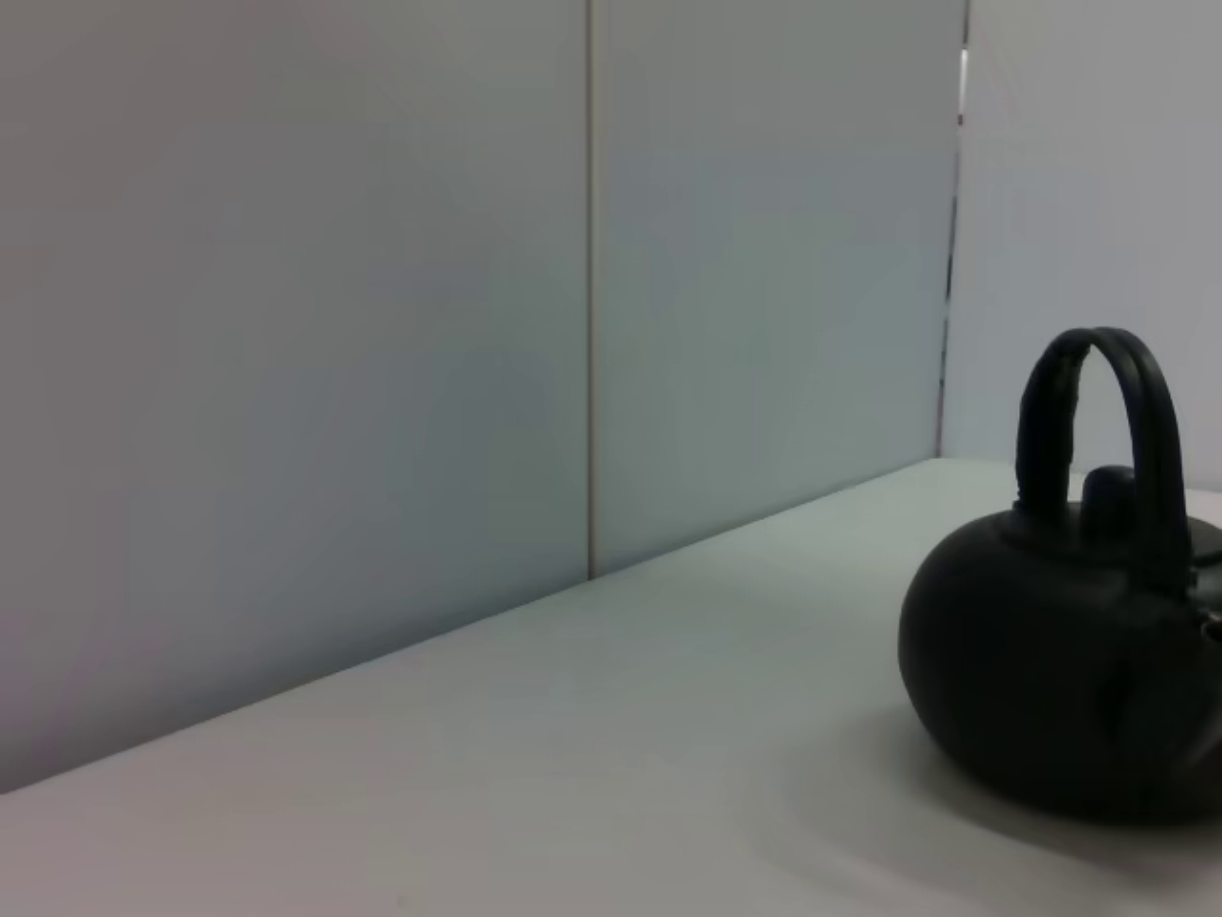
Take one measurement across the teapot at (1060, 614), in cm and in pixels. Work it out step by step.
True span: about 16.2 cm
Edges: (1060, 337), (1060, 812)
Span in pixels = 812 - 337 = 475 px
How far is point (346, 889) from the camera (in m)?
0.349
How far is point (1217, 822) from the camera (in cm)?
37.6
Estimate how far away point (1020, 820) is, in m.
0.380
